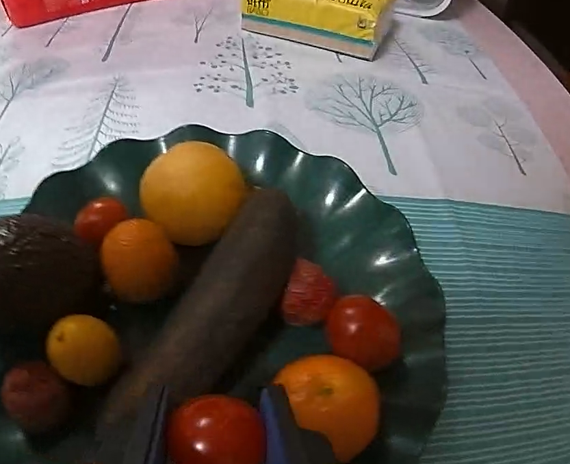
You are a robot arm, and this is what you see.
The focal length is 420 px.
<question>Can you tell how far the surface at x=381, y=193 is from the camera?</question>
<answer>10.3 in</answer>
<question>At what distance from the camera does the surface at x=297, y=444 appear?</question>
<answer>3.4 in</answer>
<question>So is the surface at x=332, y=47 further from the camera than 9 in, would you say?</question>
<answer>Yes</answer>
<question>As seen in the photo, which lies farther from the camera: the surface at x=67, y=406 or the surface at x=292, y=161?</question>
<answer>The surface at x=292, y=161</answer>
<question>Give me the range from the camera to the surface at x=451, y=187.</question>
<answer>10.7 in</answer>
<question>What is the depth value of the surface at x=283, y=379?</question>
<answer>6.0 in</answer>
